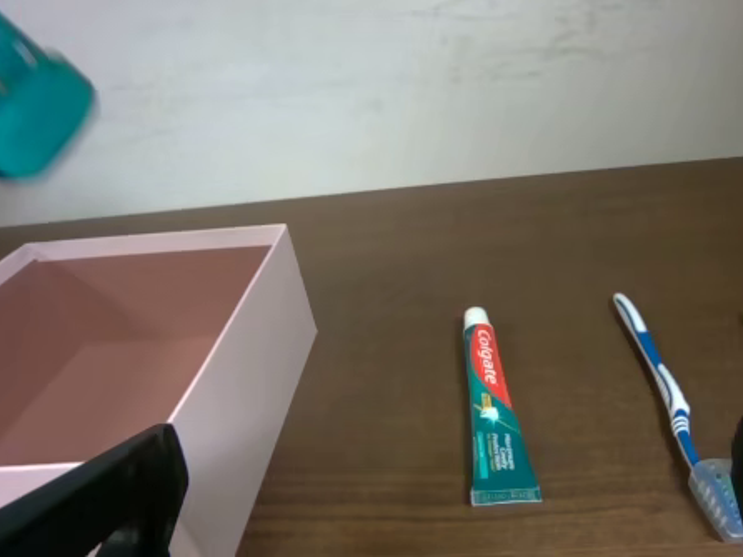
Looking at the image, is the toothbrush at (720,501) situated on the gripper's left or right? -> Right.
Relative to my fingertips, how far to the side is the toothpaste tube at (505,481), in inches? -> Right 1.2 inches.
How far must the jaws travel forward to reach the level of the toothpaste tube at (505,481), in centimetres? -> ~12.7 centimetres.
